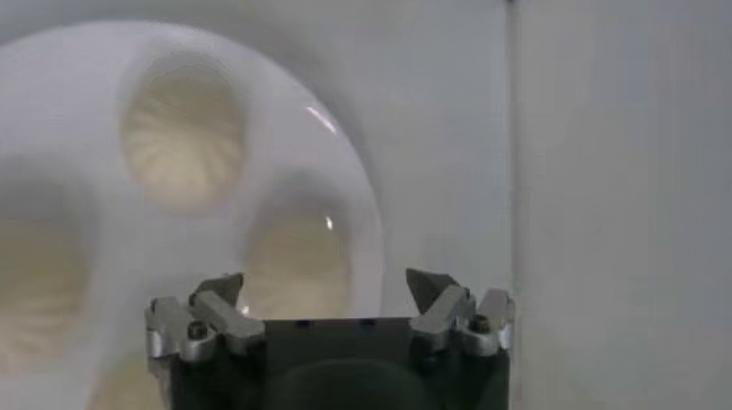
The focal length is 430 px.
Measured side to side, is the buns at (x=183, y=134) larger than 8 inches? no
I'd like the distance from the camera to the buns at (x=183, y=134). 29.8 centimetres
